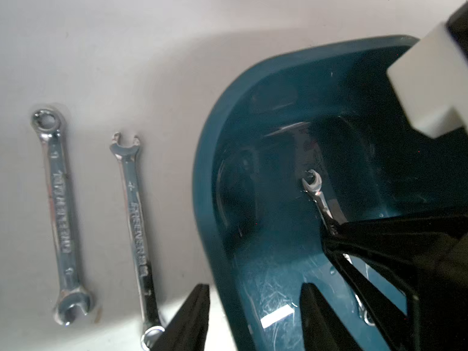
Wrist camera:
1. How far does the arm still need to advance before the fingertips are even with the wrench at (46,120)?
A: 2.9 cm B: 2.1 cm C: 1.5 cm D: 4.1 cm
D
2. What is the two-direction offset between the gripper axis and the wrench at (46,120)?
A: left: 10.6 cm and up: 6.6 cm B: right: 10.6 cm and up: 6.6 cm C: right: 10.6 cm and down: 6.6 cm D: left: 10.6 cm and down: 6.6 cm
A
